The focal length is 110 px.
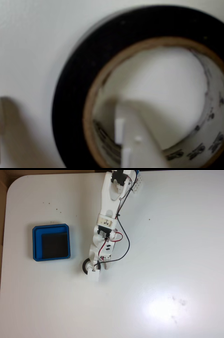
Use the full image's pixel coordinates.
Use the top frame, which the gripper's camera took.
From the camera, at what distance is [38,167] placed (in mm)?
110

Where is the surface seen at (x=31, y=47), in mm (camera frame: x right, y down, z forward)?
(-67, -31, 88)

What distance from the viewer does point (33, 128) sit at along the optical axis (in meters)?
0.102

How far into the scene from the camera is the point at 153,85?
0.115 metres

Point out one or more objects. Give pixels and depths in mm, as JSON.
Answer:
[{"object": "black tape roll", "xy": [72, 109], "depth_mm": 88}]

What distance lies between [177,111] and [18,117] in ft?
0.503

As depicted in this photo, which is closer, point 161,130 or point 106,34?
point 106,34

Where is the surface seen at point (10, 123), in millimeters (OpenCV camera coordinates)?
(-95, 37, 97)

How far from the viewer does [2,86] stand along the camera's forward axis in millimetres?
90

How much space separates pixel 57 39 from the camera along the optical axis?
0.090 metres

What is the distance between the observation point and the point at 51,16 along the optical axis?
0.086m

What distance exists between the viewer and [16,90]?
92mm

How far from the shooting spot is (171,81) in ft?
0.385

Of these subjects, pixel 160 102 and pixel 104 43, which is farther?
pixel 160 102

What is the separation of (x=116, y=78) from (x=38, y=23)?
0.081 m

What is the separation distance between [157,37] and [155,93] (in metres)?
0.052

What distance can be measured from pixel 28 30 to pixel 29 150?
11.2cm
